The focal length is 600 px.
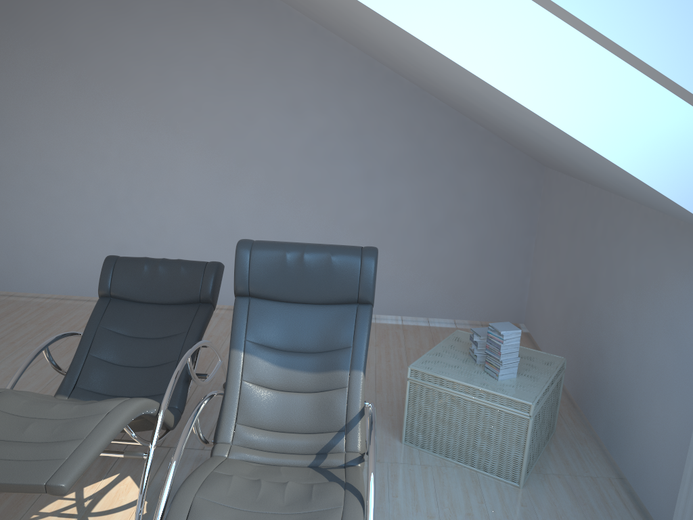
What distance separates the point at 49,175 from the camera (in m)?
5.43

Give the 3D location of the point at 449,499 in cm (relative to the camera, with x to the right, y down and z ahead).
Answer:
(54, 125, 314)

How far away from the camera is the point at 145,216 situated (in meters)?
5.50

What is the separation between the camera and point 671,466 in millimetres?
2871

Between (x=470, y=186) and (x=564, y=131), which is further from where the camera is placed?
(x=470, y=186)

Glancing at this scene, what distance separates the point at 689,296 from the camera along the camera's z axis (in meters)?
2.80

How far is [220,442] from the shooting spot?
2784 millimetres

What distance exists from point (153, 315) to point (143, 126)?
91.3 inches

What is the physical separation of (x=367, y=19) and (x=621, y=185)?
1.50 metres

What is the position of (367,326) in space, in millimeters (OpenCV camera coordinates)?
(107, 332, 3017)

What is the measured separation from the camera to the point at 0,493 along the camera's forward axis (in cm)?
300

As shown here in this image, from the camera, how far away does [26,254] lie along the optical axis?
5.64 metres

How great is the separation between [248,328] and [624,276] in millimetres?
2184

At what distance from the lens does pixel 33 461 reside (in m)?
2.16

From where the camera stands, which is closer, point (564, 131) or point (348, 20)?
point (564, 131)

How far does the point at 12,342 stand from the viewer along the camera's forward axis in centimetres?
474

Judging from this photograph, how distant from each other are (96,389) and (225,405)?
90 cm

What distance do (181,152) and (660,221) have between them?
12.7 feet

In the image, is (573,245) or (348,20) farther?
(573,245)

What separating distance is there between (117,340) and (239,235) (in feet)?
7.07

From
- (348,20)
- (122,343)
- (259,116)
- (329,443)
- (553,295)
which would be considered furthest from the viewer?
(259,116)

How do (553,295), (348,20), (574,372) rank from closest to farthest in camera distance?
(348,20) < (574,372) < (553,295)

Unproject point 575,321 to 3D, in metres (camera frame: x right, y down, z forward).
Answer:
(1.63, 0.44, 4.26)
